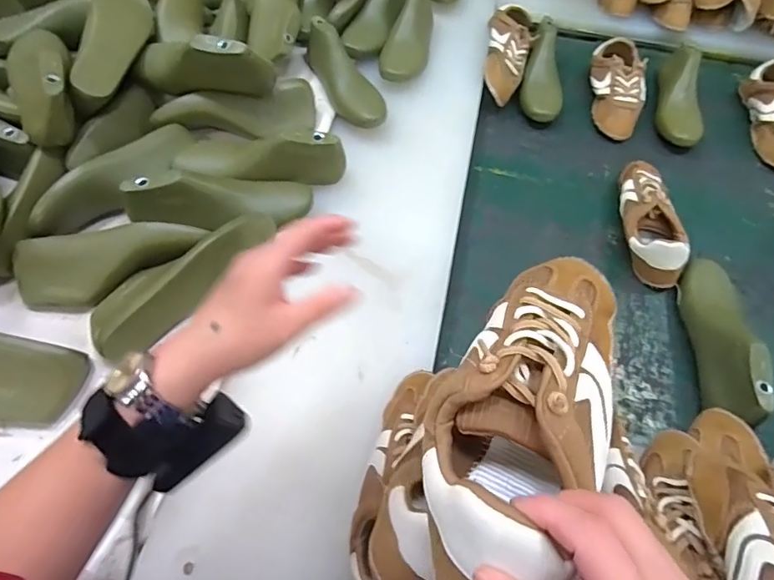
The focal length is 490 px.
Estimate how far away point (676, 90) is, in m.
0.856
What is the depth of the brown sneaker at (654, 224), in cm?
73.9
